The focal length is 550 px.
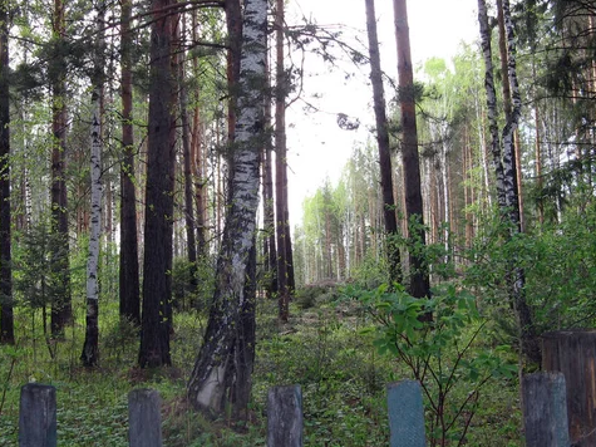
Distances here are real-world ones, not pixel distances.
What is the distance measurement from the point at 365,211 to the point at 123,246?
145 ft

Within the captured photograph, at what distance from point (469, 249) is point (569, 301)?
4.68 ft

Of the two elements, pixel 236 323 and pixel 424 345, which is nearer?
pixel 424 345

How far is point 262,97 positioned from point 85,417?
4.28m

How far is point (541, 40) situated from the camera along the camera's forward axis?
23.6 metres

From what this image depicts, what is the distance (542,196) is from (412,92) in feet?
22.2

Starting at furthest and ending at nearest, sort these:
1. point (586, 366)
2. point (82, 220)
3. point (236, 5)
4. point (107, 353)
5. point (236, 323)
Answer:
point (82, 220) → point (107, 353) → point (236, 5) → point (236, 323) → point (586, 366)

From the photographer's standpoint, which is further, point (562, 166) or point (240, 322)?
point (562, 166)

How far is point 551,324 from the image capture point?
5648 mm

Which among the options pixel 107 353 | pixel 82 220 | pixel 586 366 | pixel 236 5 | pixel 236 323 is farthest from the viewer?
pixel 82 220

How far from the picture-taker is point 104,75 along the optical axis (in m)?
7.54

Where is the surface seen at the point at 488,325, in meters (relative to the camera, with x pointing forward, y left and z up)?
(8.63, -2.93, -1.57)

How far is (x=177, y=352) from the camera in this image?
7836 millimetres

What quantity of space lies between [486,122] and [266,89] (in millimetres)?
25901

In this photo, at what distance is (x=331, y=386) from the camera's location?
759 cm

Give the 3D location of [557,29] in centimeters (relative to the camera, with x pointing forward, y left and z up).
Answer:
(1462, -677, 506)

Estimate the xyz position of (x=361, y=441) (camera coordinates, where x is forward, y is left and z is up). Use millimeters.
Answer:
(5387, -616, -2103)

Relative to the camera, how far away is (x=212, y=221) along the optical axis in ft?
76.4

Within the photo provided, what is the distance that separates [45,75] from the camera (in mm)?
7353

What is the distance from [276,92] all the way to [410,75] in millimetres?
7287

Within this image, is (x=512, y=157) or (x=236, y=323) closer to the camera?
(x=236, y=323)

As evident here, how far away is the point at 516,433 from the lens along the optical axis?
5.43 m

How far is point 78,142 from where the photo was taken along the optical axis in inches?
974
